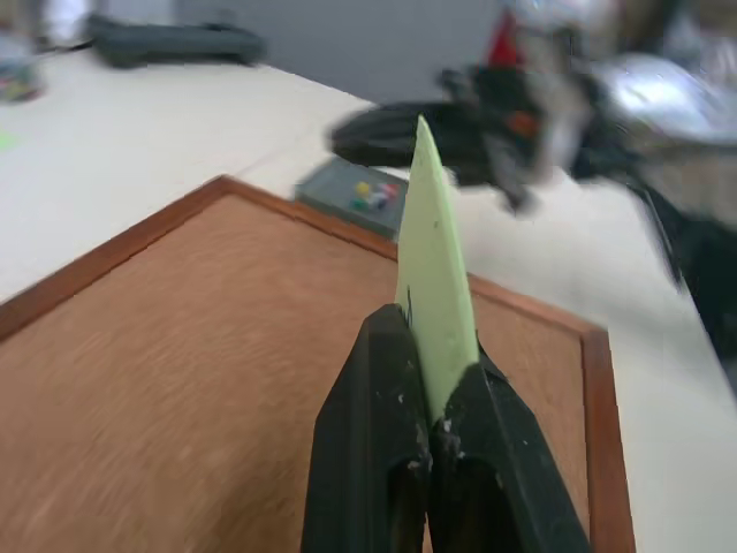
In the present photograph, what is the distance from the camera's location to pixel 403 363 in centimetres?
6.8

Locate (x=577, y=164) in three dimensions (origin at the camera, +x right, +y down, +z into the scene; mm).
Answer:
(121, -66, 260)

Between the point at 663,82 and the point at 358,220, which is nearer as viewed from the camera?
the point at 663,82

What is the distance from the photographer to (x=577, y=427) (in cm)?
23.3

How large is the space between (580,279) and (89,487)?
35.0cm

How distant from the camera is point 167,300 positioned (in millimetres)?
234

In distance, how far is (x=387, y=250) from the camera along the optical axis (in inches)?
12.59

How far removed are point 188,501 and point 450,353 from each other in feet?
0.46

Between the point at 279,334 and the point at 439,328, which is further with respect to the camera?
the point at 279,334

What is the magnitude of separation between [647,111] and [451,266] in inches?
9.13

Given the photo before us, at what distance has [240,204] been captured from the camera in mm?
324

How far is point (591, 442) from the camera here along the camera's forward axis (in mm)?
225

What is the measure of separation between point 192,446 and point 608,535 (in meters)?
0.17

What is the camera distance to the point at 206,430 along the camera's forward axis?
0.601 ft

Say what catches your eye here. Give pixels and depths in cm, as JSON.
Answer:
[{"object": "small flat dark-grey rectangular tray", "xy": [351, 196], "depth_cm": 38.3}]

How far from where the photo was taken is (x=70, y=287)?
0.22 m

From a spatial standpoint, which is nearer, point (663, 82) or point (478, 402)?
point (478, 402)

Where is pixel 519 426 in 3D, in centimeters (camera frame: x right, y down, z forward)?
(2.1, 2.0, 6.1)
